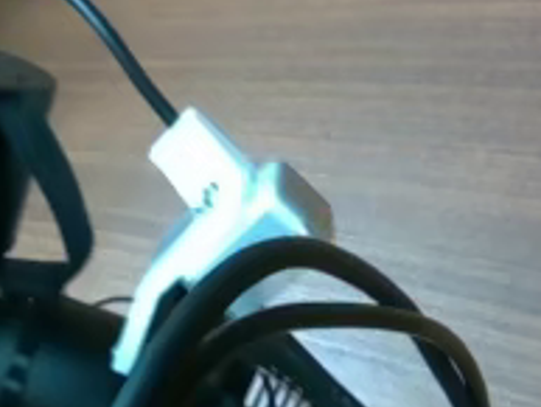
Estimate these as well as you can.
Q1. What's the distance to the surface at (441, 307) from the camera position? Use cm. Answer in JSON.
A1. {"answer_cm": 51.1}

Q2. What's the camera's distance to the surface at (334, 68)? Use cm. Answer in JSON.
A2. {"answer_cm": 66.2}

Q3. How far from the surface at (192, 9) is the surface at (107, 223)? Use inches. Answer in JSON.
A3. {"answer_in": 8.5}

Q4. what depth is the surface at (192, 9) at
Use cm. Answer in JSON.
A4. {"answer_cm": 79.2}

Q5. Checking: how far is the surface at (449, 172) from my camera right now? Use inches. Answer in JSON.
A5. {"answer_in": 22.2}

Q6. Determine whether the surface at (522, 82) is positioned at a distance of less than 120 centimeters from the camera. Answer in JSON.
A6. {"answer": true}

